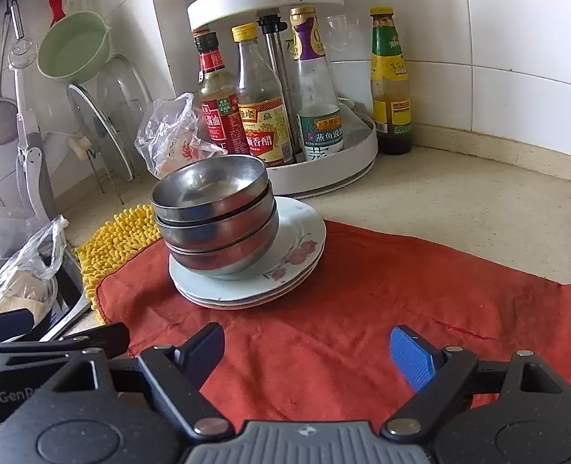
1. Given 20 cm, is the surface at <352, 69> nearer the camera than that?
no
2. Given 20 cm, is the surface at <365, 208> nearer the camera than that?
no
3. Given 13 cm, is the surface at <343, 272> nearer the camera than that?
no
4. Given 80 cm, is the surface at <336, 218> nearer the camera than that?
yes
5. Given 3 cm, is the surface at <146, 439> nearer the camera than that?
no
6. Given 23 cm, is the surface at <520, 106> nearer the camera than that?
no
